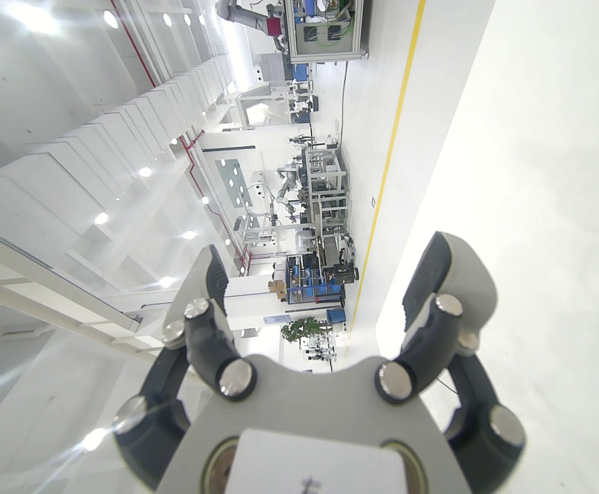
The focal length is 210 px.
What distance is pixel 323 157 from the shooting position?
433.6 cm

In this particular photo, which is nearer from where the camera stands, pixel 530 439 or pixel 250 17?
pixel 530 439

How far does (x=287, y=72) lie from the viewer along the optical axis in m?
5.560

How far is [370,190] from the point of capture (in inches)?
115.91

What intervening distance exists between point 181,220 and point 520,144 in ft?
21.207

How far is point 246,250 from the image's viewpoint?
6713 mm

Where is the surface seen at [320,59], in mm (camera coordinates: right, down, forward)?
(39, -2076, 2512)

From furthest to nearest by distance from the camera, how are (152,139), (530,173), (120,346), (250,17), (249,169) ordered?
(249,169) → (120,346) → (152,139) → (250,17) → (530,173)

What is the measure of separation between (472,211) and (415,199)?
1.629 m

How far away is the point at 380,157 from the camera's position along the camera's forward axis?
2.504 meters

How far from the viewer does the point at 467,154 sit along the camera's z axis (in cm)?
28.5

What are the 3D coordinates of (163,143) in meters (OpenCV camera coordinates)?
(-3.041, -1.722, 4.110)

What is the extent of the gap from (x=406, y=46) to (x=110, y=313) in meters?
5.922

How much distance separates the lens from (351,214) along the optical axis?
423.0cm

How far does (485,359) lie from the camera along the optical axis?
0.928 ft

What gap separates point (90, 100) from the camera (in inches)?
131.17

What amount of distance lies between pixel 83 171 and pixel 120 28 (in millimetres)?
2550

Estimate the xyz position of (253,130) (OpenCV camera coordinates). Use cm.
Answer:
(-182.5, -288.8, 594.5)

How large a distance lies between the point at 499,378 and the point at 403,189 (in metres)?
1.933

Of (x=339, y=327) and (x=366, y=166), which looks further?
(x=339, y=327)

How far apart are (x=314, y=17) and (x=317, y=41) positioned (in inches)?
12.53

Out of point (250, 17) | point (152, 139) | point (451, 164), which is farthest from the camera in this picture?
point (152, 139)

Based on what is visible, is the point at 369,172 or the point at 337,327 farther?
the point at 337,327
